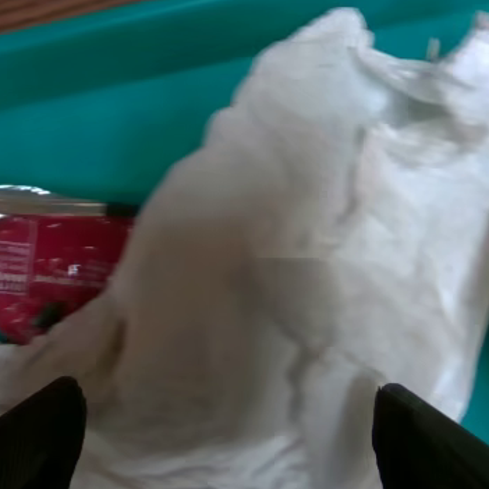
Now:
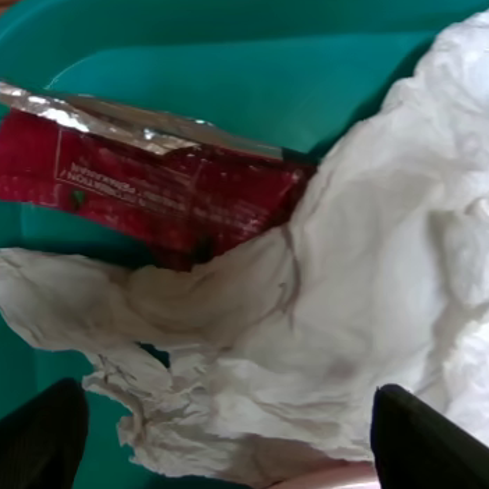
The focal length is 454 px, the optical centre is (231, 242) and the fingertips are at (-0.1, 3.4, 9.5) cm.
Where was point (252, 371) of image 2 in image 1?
[98, 445]
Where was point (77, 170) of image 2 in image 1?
out of view
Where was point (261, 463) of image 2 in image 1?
out of view
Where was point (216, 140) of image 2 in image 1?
[26, 207]
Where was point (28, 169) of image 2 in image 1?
out of view
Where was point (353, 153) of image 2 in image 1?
[166, 202]
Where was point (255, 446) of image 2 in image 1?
out of view
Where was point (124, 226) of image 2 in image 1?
out of view
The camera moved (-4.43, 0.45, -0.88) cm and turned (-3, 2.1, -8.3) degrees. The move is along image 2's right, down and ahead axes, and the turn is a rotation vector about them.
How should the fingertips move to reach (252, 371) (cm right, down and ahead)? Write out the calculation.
Same point in image 1: (98, 445)
Lens distortion: small
With the camera's turn undone = (98, 445) rotated by (3, -2.1, 8.3) degrees = (57, 397)
Shift in x = 57 - 252 = -195 px
Pixels from centre = 57 - 231 = -174 px
Depth = (focal length * move right - pixels from centre * move ahead) / shift = (454 * (-4.43) - (-174) * (-0.88)) / (-195) = (-2011.22 - 153.12) / (-195) = -2164.34 / (-195) = 11.1 cm
Right of the camera = (x - centre x) * depth / focal length = (252 - 231) * 11.1 / 454 = 0.5 cm
Down from the camera = (y - centre y) * depth / focal length = (371 - 242) * 11.1 / 454 = 3.2 cm
From the fingertips = (right, down, depth) - fingertips = (0.5, 3.2, 11.1) - (-0.1, 3.4, 9.5) = (0.6, -0.2, 1.6) cm
Between the fingers? no
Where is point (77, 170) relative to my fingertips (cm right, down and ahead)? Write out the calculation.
Same point in image 1: out of view, so can't triangulate
Depth ≈ 10.4 cm
Right of the camera = (x - centre x) * depth / focal length = (77 - 231) * 10.4 / 454 = -3.5 cm
Down from the camera = (y - centre y) * depth / focal length = (170 - 242) * 10.4 / 454 = -1.6 cm
From the fingertips = (right, down, depth) - fingertips = (-3.5, -1.6, 10.4) - (-0.1, 3.4, 9.5) = (-3.4, -5.0, 0.9) cm
Between the fingers? no
